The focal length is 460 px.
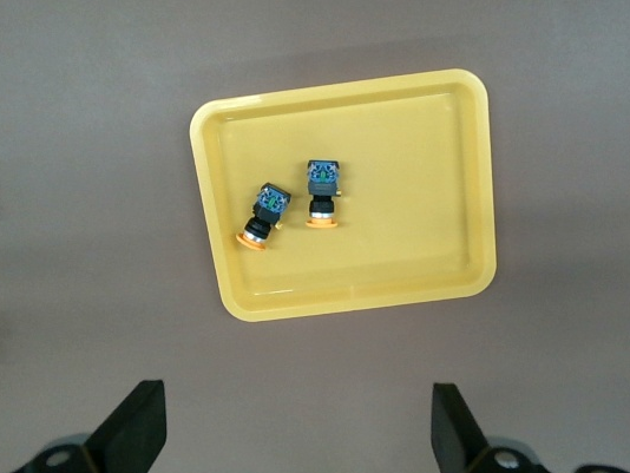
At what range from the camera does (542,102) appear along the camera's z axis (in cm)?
51.3

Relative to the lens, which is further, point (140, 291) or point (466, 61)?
point (140, 291)

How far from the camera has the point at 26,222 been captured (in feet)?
1.891

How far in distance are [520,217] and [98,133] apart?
1.696ft

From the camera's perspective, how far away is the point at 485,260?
539 millimetres

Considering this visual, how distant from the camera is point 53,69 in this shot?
53.0 centimetres

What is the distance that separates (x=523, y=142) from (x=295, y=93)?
272 mm

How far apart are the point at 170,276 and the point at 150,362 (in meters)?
0.126

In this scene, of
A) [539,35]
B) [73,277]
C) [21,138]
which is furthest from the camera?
[73,277]

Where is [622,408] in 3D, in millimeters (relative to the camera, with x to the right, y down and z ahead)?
(418, 235, 602)

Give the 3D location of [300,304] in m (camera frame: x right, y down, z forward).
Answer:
(-0.018, 0.084, 0.567)

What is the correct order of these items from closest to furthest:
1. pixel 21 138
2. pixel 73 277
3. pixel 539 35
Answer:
pixel 539 35
pixel 21 138
pixel 73 277

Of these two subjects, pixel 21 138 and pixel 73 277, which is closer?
pixel 21 138

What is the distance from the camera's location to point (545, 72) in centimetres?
50.5

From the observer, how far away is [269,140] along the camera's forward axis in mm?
540

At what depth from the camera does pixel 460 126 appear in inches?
20.62

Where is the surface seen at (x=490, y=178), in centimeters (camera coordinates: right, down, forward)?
(20.2, -6.7, 51.5)

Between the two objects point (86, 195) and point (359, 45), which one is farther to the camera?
point (86, 195)

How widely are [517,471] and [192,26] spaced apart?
1.757 ft

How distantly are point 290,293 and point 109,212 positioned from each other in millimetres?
244

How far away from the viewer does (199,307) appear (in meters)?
0.594

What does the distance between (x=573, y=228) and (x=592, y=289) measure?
8.7cm

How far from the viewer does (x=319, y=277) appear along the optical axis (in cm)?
57.9
